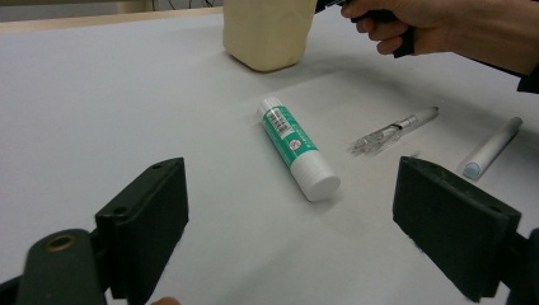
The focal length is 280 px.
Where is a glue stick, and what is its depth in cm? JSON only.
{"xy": [319, 181], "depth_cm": 18.0}
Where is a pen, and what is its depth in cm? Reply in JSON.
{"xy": [373, 142], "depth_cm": 24.7}
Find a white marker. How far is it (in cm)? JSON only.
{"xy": [482, 159], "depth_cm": 24.8}
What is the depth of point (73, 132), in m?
0.21
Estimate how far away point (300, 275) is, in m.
0.15
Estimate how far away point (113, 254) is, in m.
0.07
